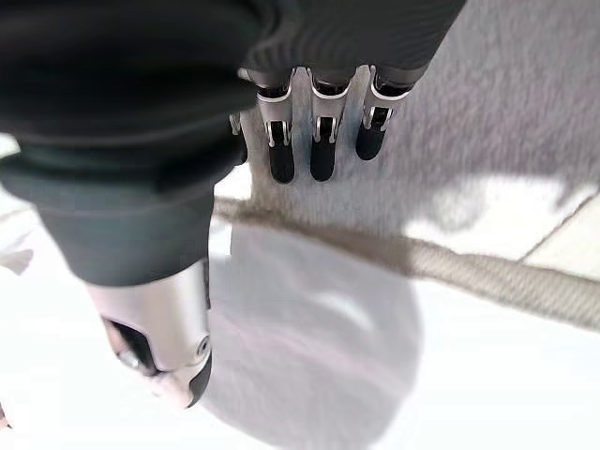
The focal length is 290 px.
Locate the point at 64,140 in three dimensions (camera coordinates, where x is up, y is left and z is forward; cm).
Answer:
(3.7, 8.3, 11.1)

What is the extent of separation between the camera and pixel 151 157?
13.4cm

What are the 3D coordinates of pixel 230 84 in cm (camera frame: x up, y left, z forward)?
(6.9, 2.5, 13.3)

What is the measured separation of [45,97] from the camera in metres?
0.101

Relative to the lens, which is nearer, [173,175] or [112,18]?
[112,18]

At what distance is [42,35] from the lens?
0.319ft

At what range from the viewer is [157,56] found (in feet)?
0.355

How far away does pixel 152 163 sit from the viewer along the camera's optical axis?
13.4 centimetres

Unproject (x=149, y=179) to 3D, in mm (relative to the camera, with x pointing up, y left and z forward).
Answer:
(27, 62, 136)

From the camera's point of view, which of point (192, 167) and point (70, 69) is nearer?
point (70, 69)

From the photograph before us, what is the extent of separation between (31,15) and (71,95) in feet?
0.085

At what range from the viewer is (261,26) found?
0.128 metres

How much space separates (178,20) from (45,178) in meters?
0.087

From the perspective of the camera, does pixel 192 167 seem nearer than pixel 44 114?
No

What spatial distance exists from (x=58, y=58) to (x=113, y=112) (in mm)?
21

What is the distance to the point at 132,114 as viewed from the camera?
0.111 m

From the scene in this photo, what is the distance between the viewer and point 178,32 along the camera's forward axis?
0.108 metres

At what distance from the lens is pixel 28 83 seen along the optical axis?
0.101m

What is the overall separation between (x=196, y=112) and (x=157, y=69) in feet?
0.069

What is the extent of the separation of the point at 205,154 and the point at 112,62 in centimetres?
5.3
